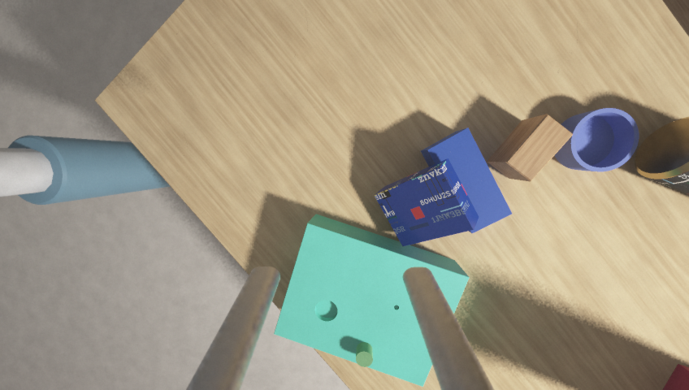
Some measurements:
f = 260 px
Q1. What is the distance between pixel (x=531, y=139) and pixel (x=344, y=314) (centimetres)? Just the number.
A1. 26.8

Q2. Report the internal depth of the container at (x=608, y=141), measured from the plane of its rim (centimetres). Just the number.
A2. 2.2

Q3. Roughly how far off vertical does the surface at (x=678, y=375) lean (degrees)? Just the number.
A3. 0

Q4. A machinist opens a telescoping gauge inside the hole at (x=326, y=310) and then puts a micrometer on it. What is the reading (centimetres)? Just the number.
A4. 2.6

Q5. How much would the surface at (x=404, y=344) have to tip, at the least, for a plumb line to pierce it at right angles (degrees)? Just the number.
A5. 0

